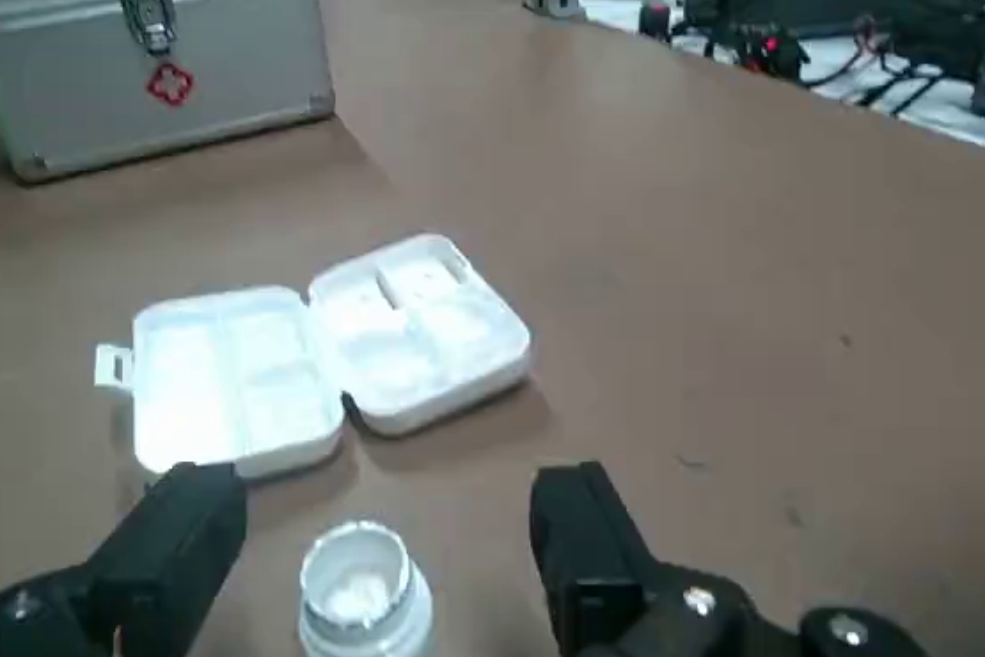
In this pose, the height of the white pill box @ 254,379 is 29 mm.
